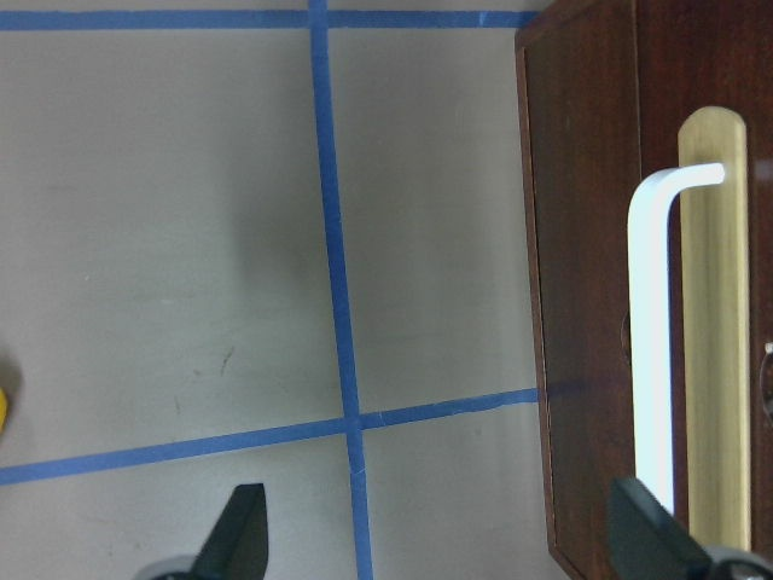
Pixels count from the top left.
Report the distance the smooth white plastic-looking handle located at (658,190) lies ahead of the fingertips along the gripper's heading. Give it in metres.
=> approximately 0.045 metres
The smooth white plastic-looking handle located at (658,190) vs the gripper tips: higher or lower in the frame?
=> higher
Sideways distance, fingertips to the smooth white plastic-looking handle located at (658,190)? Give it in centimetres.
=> right: 8.1 centimetres
